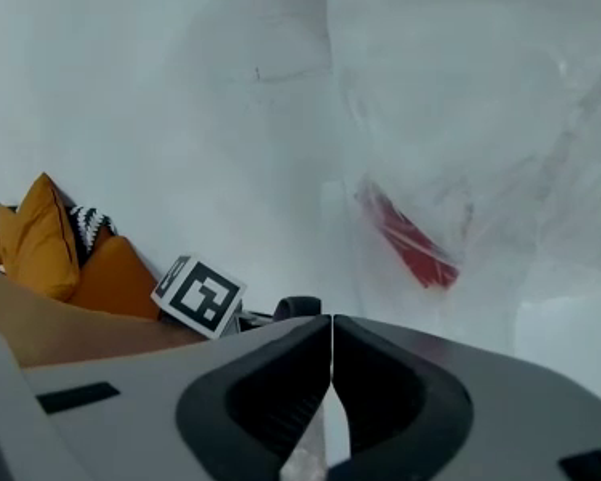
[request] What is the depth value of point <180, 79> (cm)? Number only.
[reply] 40.4
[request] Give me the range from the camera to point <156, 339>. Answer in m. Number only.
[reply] 0.225
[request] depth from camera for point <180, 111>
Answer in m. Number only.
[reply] 0.451
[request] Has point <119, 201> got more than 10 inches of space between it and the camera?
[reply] yes
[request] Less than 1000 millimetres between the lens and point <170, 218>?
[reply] yes
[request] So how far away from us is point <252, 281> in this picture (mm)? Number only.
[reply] 783
